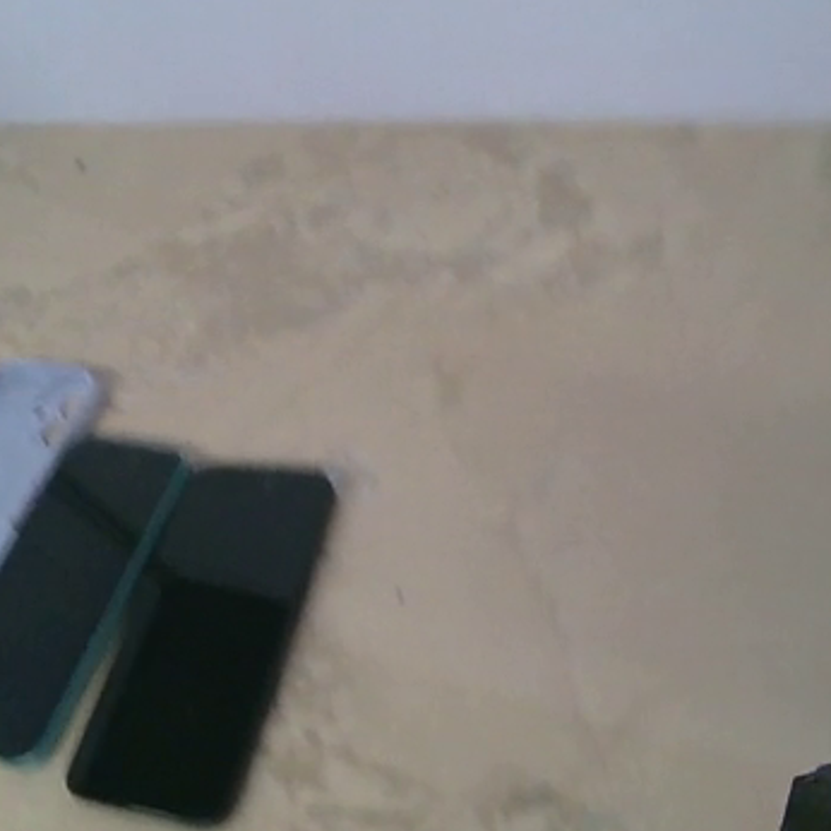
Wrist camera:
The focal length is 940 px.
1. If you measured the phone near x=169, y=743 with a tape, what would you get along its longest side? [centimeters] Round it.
14
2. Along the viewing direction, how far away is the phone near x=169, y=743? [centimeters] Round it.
34
